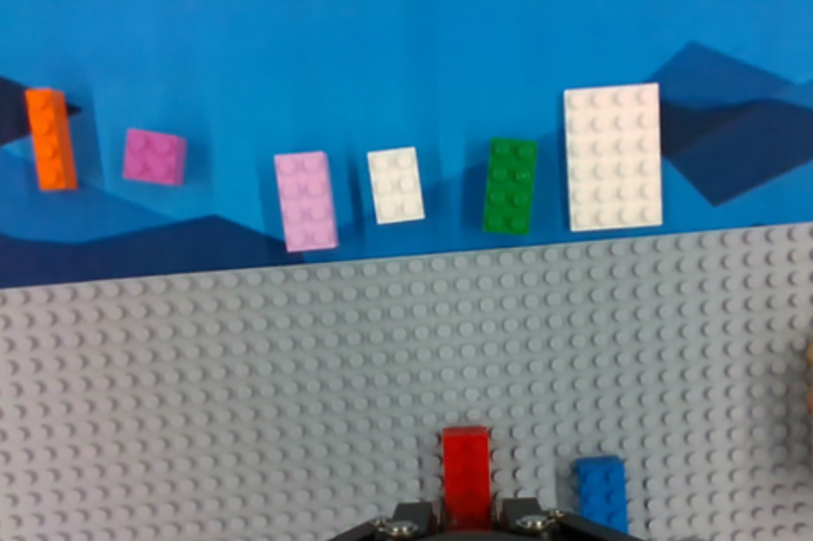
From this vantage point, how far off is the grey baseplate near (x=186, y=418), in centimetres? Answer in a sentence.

Looking through the camera, the grey baseplate near (x=186, y=418) is about 27.2 centimetres away.

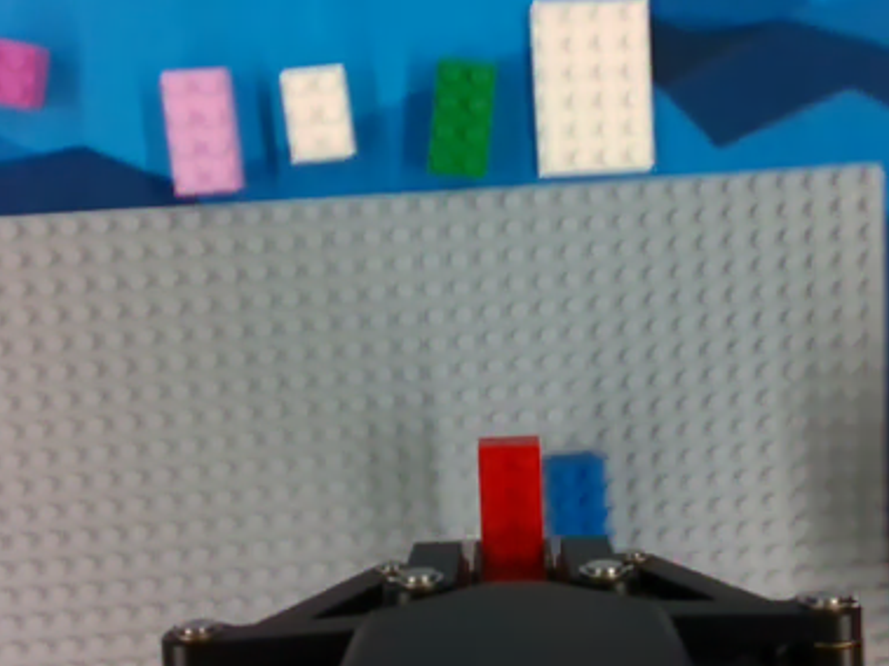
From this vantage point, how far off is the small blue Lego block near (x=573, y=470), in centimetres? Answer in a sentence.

Looking through the camera, the small blue Lego block near (x=573, y=470) is about 29.4 centimetres away.

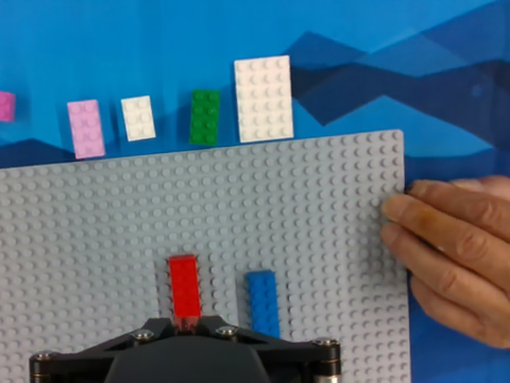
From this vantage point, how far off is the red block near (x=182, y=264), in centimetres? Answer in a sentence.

Looking through the camera, the red block near (x=182, y=264) is about 29.1 centimetres away.

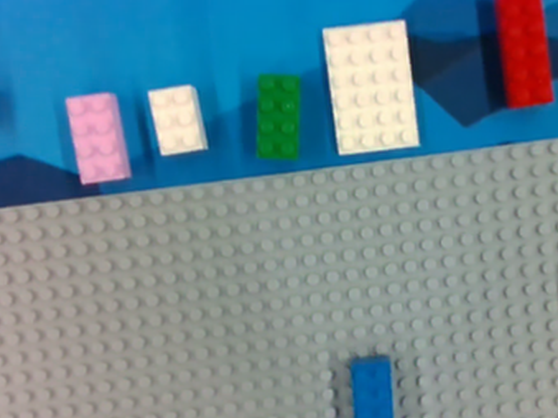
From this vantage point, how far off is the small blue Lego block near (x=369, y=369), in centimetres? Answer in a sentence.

Looking through the camera, the small blue Lego block near (x=369, y=369) is about 29.3 centimetres away.

